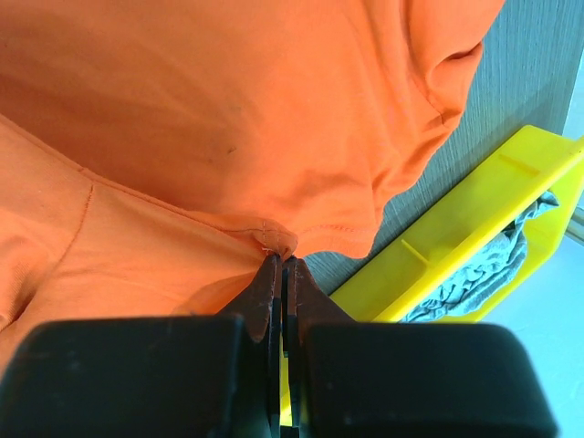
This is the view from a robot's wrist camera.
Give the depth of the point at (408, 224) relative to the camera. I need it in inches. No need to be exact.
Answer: 13 inches
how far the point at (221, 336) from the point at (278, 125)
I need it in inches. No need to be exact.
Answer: 7 inches
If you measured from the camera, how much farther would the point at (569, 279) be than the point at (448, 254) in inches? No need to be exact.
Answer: 7 inches
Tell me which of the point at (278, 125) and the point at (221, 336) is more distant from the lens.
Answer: The point at (278, 125)
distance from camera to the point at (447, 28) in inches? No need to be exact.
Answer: 8 inches
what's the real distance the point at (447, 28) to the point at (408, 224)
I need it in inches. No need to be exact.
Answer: 7 inches
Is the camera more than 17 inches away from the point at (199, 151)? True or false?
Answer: False
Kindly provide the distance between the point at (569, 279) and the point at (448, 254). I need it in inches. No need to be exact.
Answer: 12 inches
